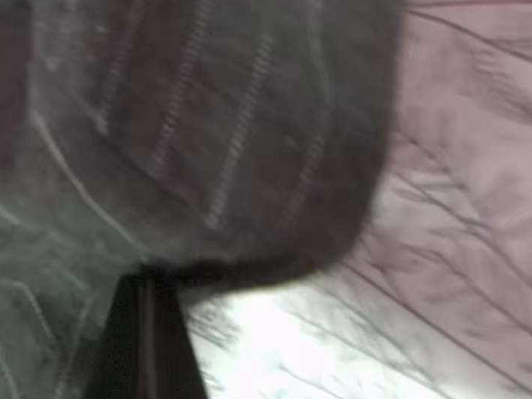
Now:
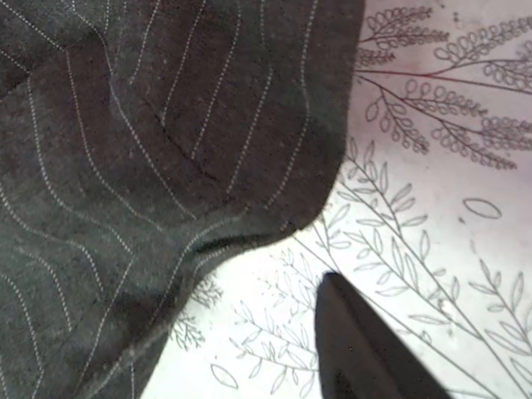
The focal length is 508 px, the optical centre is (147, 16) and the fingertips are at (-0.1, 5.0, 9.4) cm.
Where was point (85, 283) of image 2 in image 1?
[29, 338]
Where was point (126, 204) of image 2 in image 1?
[61, 242]
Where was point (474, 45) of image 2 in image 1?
out of view
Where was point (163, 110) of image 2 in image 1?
[99, 108]
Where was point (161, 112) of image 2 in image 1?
[97, 110]
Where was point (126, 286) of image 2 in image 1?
[87, 330]
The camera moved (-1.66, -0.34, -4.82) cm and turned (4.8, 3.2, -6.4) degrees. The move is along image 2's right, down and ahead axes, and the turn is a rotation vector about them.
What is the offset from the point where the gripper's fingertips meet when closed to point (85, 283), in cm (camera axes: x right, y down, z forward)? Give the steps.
In image 1: (29, 338)
Lens distortion: small
Without the rotation = (29, 338) rotated by (-4.8, -3.2, 6.4) degrees = (-50, 389)
Disparity in x = -50 - 85 = -135 px
Pixels from centre = -50 - 147 = -197 px
Depth = (focal length * move right - pixels from centre * move ahead) / disparity = (508 * (-1.66) - (-197) * (-4.82)) / (-135) = (-843.28 - 949.54) / (-135) = -1792.82 / (-135) = 13.3 cm
Right of the camera ≈ -1.6 cm
Down from the camera ≈ 6.6 cm
From the fingertips = (right, down, depth) - fingertips = (-1.6, 6.6, 13.3) - (-0.1, 5.0, 9.4) = (-1.5, 1.6, 3.9) cm
Would the fingertips close on that exact spot? no
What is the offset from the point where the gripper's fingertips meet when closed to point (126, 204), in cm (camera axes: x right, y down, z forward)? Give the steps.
In image 1: (61, 242)
Lens distortion: small
Without the rotation = (61, 242) rotated by (-4.8, -3.2, 6.4) degrees = (-1, 285)
Disparity in x = -1 - 126 = -127 px
Pixels from centre = -1 - 147 = -148 px
Depth = (focal length * move right - pixels from centre * move ahead) / disparity = (508 * (-1.66) - (-148) * (-4.82)) / (-127) = (-843.28 - 713.36) / (-127) = -1556.64 / (-127) = 12.3 cm
Right of the camera ≈ -0.5 cm
Down from the camera ≈ 4.2 cm
From the fingertips = (right, down, depth) - fingertips = (-0.5, 4.2, 12.3) - (-0.1, 5.0, 9.4) = (-0.4, -0.8, 2.9) cm
Would the fingertips close on that exact spot? no
